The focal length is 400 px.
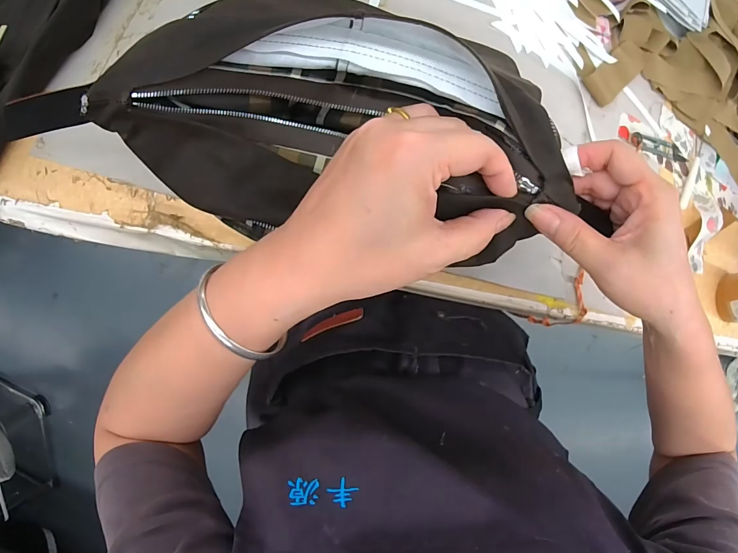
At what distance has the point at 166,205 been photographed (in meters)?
0.311

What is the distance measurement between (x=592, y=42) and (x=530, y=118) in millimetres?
293

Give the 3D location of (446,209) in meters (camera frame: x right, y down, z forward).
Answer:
(0.040, -0.035, 0.206)

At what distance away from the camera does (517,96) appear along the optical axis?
0.195 m

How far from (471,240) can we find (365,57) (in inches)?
4.47

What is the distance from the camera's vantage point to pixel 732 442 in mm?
208

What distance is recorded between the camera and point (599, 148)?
18.5 cm

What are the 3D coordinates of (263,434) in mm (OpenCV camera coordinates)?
(-71, 100, 239)

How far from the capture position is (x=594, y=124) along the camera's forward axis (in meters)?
0.355

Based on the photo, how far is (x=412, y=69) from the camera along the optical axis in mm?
196

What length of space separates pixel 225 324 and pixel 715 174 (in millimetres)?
584

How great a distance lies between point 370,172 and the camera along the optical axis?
0.161 metres

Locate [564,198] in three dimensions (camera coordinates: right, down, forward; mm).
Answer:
(108, -45, 204)

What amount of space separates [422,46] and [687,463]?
360 mm

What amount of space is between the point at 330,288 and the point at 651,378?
24.0 centimetres

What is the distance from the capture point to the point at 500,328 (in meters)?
0.428

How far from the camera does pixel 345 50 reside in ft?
0.630

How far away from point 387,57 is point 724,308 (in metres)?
0.497
